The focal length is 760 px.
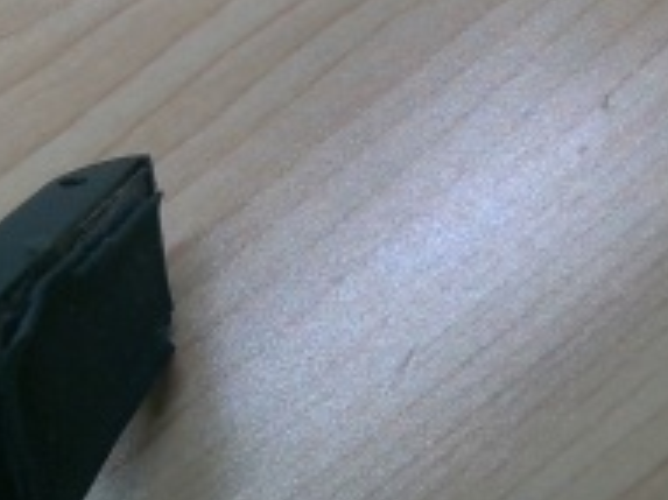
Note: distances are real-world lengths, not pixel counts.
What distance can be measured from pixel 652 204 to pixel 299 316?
0.053 m

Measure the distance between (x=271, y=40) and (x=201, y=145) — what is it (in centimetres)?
2.1

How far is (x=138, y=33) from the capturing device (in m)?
0.124

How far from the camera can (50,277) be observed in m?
0.070

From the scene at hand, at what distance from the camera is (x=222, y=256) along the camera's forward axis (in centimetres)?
10.8

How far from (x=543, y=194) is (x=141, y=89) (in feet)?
0.208

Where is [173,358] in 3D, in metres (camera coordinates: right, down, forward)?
(-0.021, 0.014, 0.104)

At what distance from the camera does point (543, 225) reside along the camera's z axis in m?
0.106

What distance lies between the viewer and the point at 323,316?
104 mm

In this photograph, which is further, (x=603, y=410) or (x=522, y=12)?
(x=522, y=12)

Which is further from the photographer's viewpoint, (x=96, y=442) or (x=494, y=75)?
(x=494, y=75)

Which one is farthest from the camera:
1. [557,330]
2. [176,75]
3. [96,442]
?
[176,75]

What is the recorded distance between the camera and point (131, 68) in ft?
0.398

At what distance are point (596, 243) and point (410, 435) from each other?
3.7cm

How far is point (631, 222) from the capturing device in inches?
4.12

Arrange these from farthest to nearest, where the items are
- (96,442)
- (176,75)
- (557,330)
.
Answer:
(176,75) → (557,330) → (96,442)

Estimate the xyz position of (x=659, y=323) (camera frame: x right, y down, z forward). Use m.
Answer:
(0.044, 0.010, 0.099)

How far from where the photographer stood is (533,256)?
0.104m

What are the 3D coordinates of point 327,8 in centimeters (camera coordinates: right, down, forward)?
(-0.1, -3.9, 12.3)

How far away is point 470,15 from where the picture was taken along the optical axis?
0.120 meters

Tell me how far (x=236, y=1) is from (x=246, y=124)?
0.023 m

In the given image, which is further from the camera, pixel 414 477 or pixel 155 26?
pixel 155 26

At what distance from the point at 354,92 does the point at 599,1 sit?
0.044 m
